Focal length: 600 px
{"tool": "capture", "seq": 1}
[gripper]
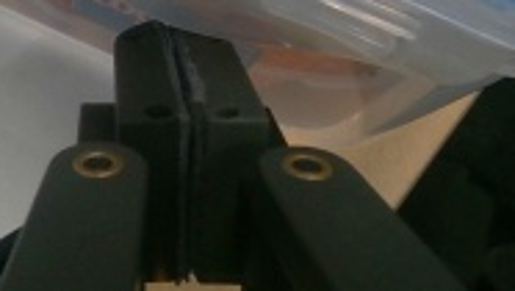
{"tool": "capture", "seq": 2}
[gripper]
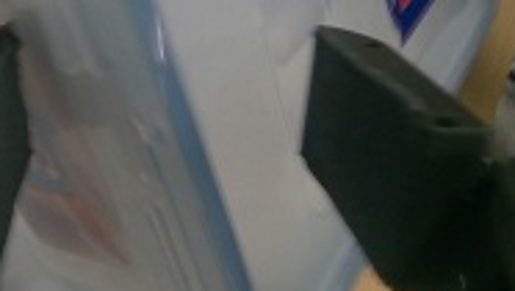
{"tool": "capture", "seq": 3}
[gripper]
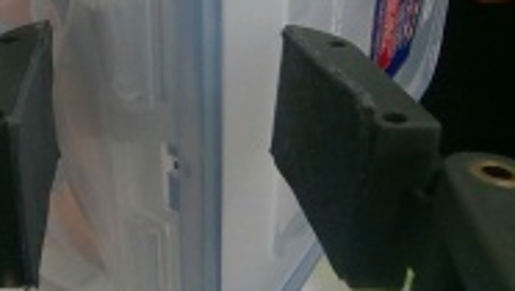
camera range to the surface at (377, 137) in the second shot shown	9.7 cm
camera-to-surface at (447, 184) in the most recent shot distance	8.2 cm
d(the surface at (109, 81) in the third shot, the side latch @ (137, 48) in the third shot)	1.3 cm
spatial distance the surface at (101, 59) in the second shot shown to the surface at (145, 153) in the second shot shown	2.5 cm
